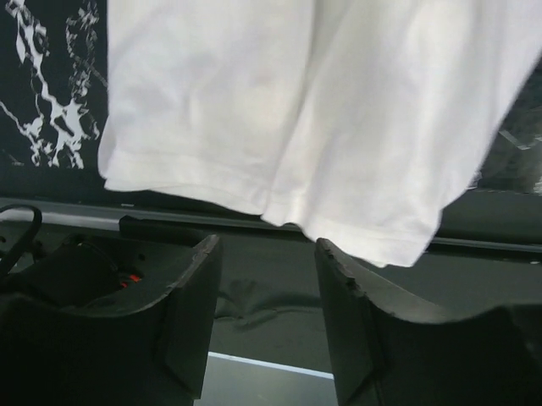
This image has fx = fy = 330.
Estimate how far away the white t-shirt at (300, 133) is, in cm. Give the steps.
Physical size: about 22.1 cm
Edge pixels: (103, 133), (494, 133)
Size in the image = 494 - 103 = 391 px
Distance = focal length * physical size / size in the image = 330 * 22.1 / 391 = 18.7 cm
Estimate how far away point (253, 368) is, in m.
0.288
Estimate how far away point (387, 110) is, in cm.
17.8
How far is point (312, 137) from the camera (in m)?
0.199
